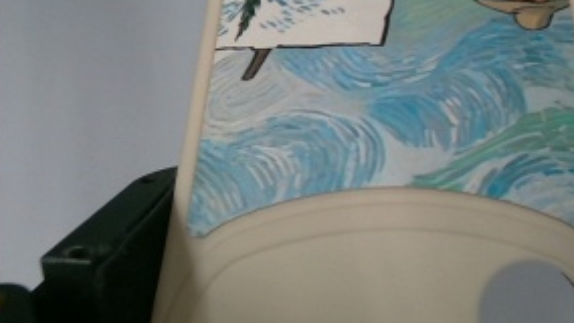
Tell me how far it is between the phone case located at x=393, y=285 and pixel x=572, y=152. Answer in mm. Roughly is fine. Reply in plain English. Straight line: 36 mm.
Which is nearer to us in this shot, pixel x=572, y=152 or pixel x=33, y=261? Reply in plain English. Pixel x=572, y=152 sits closer.
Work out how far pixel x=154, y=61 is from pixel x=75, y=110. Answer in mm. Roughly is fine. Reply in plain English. I'd say 48 mm.
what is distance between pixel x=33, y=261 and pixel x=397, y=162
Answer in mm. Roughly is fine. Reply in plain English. That's roughly 210 mm.
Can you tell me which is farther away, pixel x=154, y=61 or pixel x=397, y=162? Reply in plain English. Pixel x=154, y=61, it's more distant.
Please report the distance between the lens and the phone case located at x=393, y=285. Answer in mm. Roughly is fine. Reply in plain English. I'd say 64 mm.
